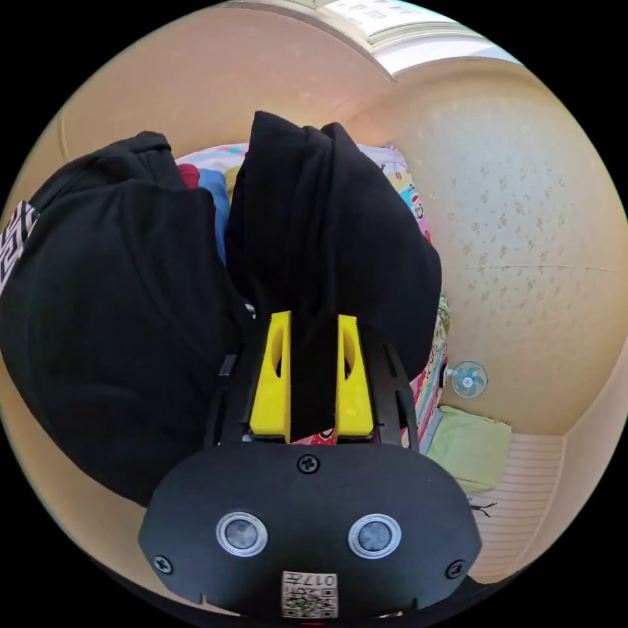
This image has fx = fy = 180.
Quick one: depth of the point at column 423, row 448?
The point at column 423, row 448 sits about 168 centimeters away.

